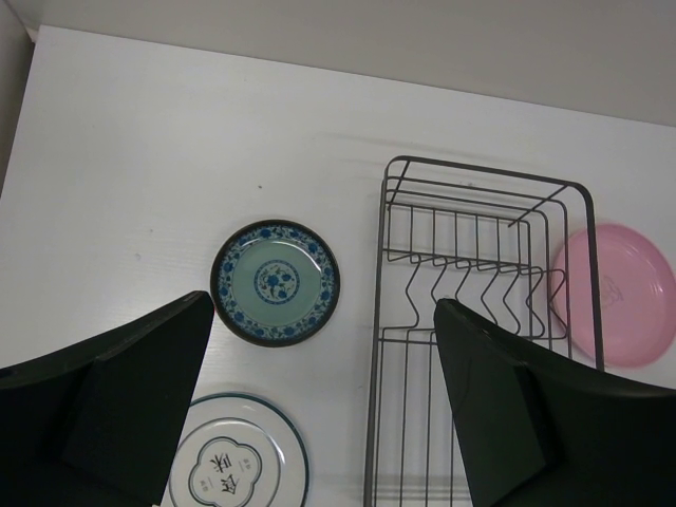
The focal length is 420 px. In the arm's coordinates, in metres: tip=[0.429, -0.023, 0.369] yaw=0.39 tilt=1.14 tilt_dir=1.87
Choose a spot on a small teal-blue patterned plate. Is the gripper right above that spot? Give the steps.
Small teal-blue patterned plate: pixel (276, 277)
Spot straight below the gripper: (275, 342)
Error right in the picture ≈ -0.002 m
Error up in the picture ≈ 0.077 m
Picture right, in the arm's axes = (cos(yaw), sin(yaw)) = (cos(0.39), sin(0.39)) = (0.925, 0.380)
Picture up, in the arm's axes = (-sin(yaw), cos(yaw)) = (-0.380, 0.925)
Move = error right × picture right + error up × picture up = -0.002 × (0.925, 0.380) + 0.077 × (-0.380, 0.925) = (-0.031, 0.070) m
Target = tip + move = (0.429, -0.023) + (-0.031, 0.070) = (0.398, 0.047) m
Distance to move = √((-0.031)² + 0.070²) = 0.077 m
Lined up (within 0.02 m)? 0.077 ≥ 0.02, so no
